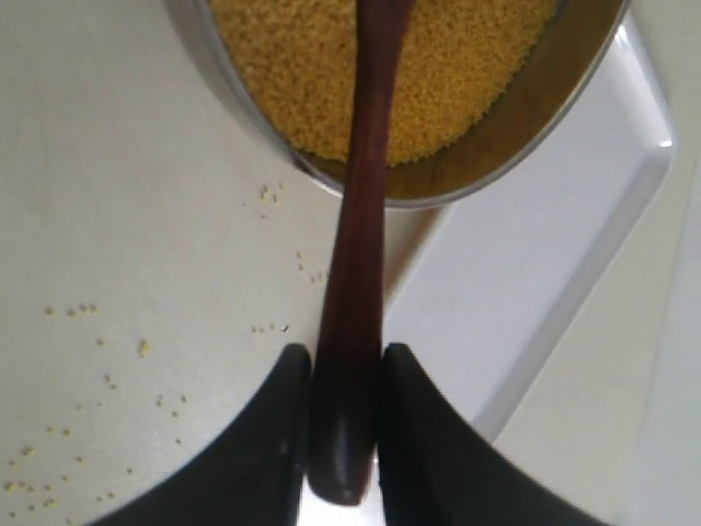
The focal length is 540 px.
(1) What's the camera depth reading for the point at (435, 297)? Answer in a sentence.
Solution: The point at (435, 297) lies at roughly 28.2 cm from the camera.
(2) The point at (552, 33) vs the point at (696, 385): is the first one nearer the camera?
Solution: Yes
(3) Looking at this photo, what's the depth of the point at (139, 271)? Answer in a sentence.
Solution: The depth of the point at (139, 271) is 17.5 cm.
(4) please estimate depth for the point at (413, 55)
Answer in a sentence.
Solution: From the viewpoint of this photo, the point at (413, 55) is 14.8 cm away.
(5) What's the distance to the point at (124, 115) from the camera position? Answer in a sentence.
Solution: The scene depth at the point at (124, 115) is 15.2 cm.
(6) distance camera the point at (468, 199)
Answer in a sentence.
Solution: The point at (468, 199) sits 26.4 cm from the camera.
